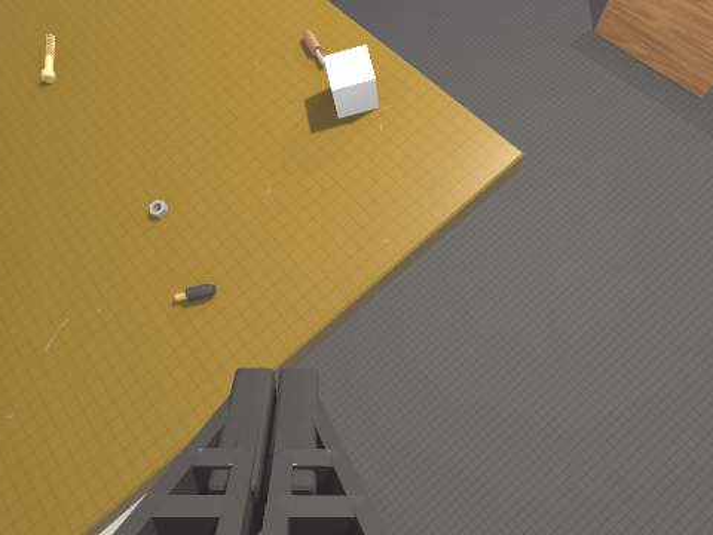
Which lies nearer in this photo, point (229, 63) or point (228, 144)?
point (228, 144)

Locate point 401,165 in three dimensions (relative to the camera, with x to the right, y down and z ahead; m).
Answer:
(0.035, -0.081, 0.365)

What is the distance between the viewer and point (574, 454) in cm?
111.2

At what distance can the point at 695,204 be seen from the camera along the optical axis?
1274 mm

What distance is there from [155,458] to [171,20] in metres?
0.412

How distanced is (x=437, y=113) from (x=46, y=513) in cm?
41.9

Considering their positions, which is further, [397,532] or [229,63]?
[397,532]

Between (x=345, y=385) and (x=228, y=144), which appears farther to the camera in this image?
(x=345, y=385)

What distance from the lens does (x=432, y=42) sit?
1.558m

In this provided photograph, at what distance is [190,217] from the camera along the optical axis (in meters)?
0.373

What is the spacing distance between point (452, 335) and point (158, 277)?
3.230 ft

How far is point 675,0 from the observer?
4.069ft

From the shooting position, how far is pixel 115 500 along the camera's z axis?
12.08 inches

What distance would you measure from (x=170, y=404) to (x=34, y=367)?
0.401 feet

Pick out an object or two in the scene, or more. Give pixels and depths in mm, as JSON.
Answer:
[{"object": "block", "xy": [352, 80], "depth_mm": 354}, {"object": "plug", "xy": [196, 293], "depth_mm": 338}, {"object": "nut", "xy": [161, 211], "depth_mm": 370}, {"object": "bolt", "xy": [49, 52], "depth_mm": 445}]

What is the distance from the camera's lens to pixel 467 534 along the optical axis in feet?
3.548

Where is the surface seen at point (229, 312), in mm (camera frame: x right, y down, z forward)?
(-98, 34, 342)

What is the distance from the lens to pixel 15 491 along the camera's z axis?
31.6 centimetres
